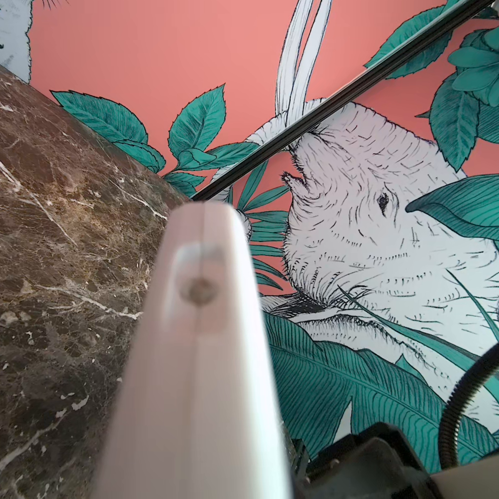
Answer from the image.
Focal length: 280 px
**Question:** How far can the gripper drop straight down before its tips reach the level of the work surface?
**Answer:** About 205mm.

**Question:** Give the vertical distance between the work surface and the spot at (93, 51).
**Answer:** About 97mm.

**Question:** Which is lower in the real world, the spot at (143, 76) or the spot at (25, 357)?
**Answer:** The spot at (25, 357).

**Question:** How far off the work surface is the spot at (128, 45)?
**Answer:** About 149mm.

